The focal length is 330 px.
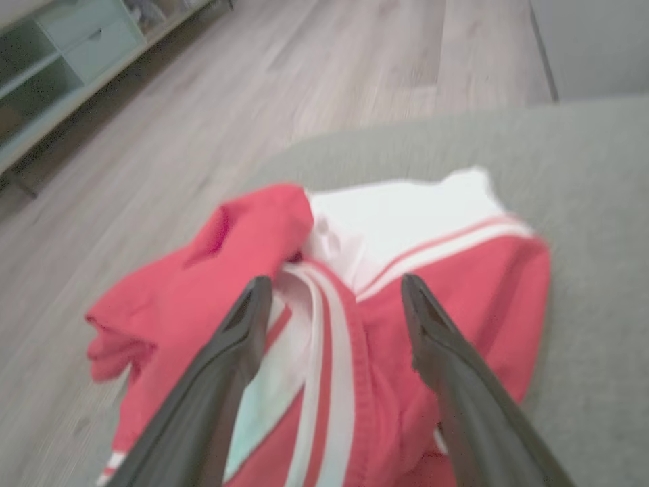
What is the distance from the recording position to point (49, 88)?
1536 mm

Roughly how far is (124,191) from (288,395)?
1273 millimetres

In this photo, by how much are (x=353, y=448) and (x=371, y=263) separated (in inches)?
3.24

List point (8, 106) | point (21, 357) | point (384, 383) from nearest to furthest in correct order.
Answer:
point (384, 383) < point (21, 357) < point (8, 106)

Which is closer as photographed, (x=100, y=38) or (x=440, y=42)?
(x=440, y=42)

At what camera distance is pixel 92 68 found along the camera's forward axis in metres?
1.518

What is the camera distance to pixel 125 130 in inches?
59.28

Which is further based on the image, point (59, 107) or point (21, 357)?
point (59, 107)

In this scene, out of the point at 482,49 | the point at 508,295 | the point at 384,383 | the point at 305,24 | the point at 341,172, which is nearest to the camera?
the point at 384,383

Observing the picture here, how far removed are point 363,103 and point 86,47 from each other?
1.321 metres

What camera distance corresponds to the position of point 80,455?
579 mm

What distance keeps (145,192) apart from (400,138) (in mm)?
1067

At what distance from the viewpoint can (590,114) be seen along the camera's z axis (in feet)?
0.708

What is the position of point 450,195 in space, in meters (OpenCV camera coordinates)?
(0.072, -0.028, 0.188)

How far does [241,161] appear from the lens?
3.461 feet

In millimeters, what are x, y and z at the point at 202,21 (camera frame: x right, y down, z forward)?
(-868, -1582, 2407)

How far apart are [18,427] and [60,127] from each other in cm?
173.9

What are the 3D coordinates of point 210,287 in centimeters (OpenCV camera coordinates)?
(-4.5, 1.7, 13.1)

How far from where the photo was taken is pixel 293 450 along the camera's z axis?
0.092 m

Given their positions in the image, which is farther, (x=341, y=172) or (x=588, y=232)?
(x=341, y=172)

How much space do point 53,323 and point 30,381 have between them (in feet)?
0.500

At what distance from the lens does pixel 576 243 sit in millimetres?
156

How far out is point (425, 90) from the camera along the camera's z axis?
101.1 cm
